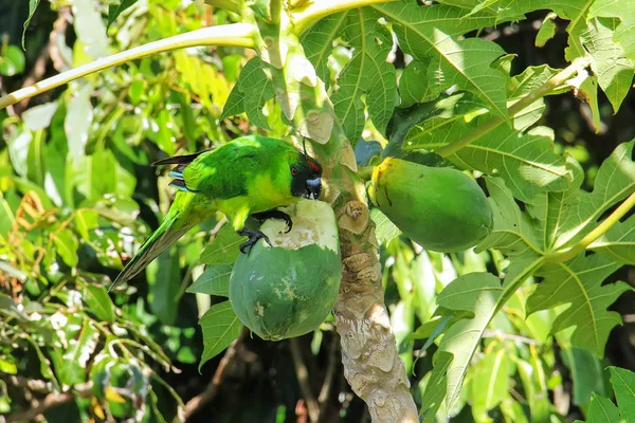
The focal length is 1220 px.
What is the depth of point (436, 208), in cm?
130.6
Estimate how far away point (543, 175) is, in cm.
150.2
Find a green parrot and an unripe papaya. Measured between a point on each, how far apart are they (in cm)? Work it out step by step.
Green parrot: pixel (231, 190), depth ≈ 157.1 cm
Unripe papaya: pixel (289, 274), depth ≈ 125.4 cm
Offset across the image ≈ 12.3 cm
Depth offset = 157.1 − 125.4 = 31.7 cm
Distance = √(offset across the image² + depth offset²) = √(12.3² + 31.7²) = 34.0 cm
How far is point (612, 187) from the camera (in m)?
1.615
